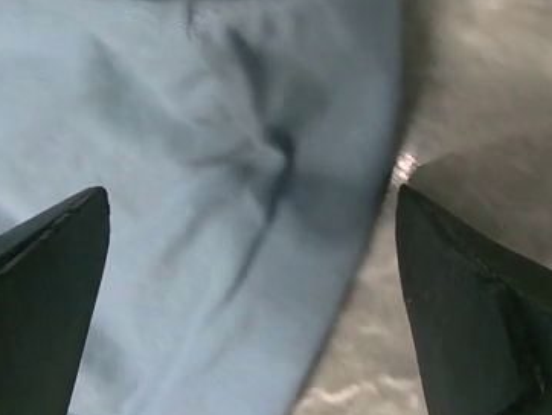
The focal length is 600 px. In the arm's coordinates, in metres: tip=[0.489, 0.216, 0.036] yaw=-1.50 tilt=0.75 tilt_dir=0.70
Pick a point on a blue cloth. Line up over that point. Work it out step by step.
Blue cloth: pixel (183, 51)
Going straight down, the gripper lands at: (268, 190)
Gap right in the picture ~ -0.022 m
Gap up in the picture ~ 0.036 m
Picture right, in the arm's axes = (cos(yaw), sin(yaw)) = (cos(-1.50), sin(-1.50)) = (0.071, -0.997)
Picture up, in the arm's axes = (-sin(yaw), cos(yaw)) = (0.997, 0.071)
Move = gap right * picture right + gap up * picture up = -0.022 * (0.071, -0.997) + 0.036 * (0.997, 0.071) = (0.034, 0.024) m
New position = tip + move = (0.489, 0.216) + (0.034, 0.024) = (0.523, 0.240) m
Length of the move = sqrt(0.034**2 + 0.024**2) = 0.042 m
Lined up to begin with (within 0.02 m)? 0.042 >= 0.02, so no
